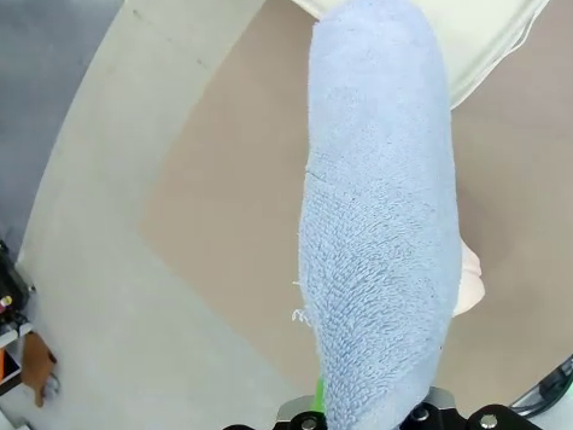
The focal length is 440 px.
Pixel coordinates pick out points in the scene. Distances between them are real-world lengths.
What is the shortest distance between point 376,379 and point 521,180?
0.435 m

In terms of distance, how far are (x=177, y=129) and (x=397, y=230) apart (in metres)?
1.594

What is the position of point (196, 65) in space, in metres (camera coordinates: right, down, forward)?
(-0.337, -0.550, 1.533)

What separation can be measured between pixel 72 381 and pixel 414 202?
2.722 metres

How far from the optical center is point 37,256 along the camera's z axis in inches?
84.58

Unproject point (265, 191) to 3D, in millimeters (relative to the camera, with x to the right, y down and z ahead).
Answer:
(-27, -31, 575)

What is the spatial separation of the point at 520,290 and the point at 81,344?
2281 mm

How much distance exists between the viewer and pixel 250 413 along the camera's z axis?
1791 mm

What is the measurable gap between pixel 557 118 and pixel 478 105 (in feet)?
0.313

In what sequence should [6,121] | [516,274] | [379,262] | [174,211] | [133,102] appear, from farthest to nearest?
[6,121] > [133,102] > [174,211] > [516,274] > [379,262]

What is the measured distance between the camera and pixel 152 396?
6.599 ft

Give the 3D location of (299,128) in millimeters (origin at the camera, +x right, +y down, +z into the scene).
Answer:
(16, -108, 540)

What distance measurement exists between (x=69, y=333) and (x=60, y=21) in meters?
1.634

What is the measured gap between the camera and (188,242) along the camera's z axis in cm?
63.7

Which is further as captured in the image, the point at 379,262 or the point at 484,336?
the point at 484,336

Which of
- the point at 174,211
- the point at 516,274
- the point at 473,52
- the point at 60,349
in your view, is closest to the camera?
the point at 473,52

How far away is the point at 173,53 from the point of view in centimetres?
156.0

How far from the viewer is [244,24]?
1433mm

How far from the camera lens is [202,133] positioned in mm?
593

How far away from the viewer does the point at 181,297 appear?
1778 millimetres

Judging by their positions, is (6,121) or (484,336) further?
(6,121)

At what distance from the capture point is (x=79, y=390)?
7.493ft

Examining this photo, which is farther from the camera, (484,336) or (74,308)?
(74,308)
